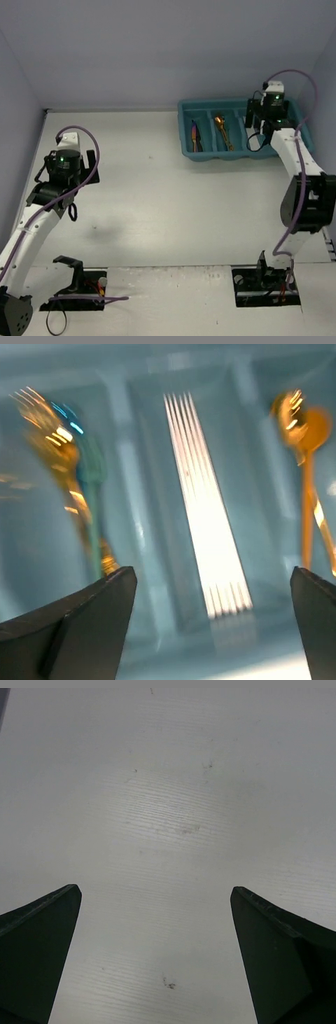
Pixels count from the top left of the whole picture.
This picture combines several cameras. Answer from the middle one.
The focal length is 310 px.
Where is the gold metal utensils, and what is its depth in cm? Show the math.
Position in the image: (308, 485)
Edges: (295, 389), (333, 575)
Apparent size = √((333 − 295)² + (575 − 389)²) = 190 px
Physical size ≈ 20.5 cm
Depth = focal length × physical size / apparent size = 310 × 20.5 / 190 = 33.4 cm
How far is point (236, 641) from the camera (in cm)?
24.5
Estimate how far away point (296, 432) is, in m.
0.326
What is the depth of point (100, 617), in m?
0.108
